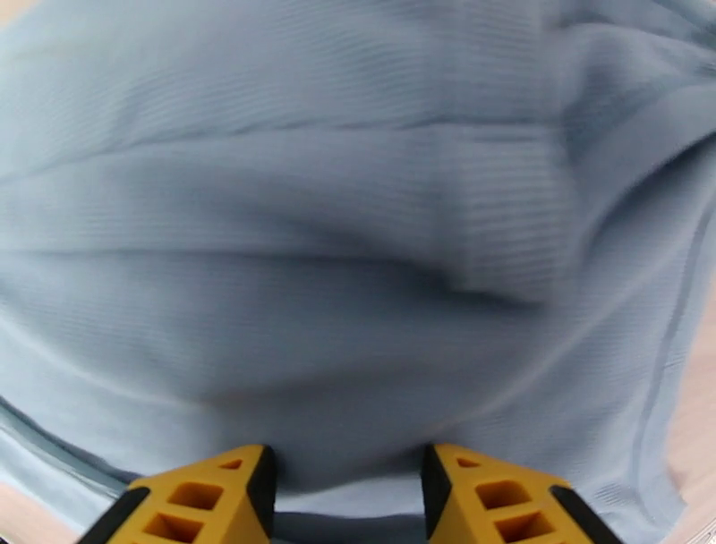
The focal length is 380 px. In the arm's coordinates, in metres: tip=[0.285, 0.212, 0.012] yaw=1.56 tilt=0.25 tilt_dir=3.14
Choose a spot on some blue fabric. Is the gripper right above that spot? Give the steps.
Blue fabric: pixel (359, 225)
Spot straight below the gripper: (364, 462)
Gap right in the picture ≈ -0.002 m
Gap up in the picture ≈ 0.061 m
Picture right, in the arm's axes = (cos(yaw), sin(yaw)) = (cos(1.56), sin(1.56)) = (0.011, 1.000)
Picture up, in the arm's axes = (-sin(yaw), cos(yaw)) = (-1.000, 0.011)
Move = gap right · picture right + gap up · picture up = -0.002 · (0.011, 1.000) + 0.061 · (-1.000, 0.011) = (-0.061, -0.001) m
Target = tip + move = (0.285, 0.212) + (-0.061, -0.001) = (0.224, 0.211) m
Length of the move = √((-0.061)² + (-0.001)²) = 0.061 m
Lined up (within 0.02 m)? 0.061 ≥ 0.02, so no
